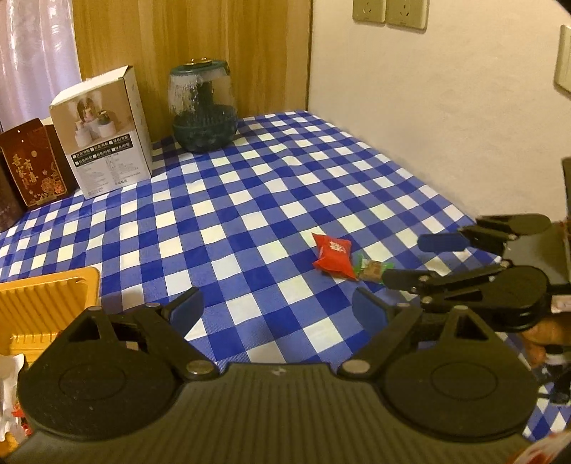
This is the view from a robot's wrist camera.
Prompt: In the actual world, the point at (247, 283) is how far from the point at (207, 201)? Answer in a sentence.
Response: The point at (247, 283) and the point at (207, 201) sit about 0.150 m from each other.

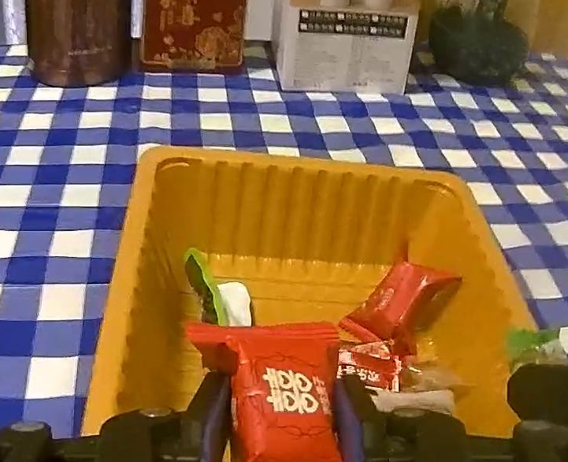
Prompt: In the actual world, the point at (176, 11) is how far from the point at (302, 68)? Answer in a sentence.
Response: The point at (176, 11) and the point at (302, 68) sit about 0.139 m from each other.

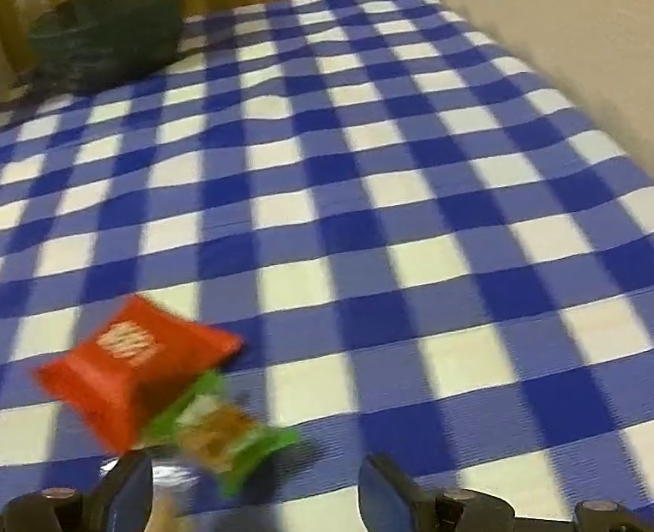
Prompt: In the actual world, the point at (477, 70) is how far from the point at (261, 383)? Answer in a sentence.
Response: The point at (477, 70) and the point at (261, 383) sit about 0.273 m from each other.

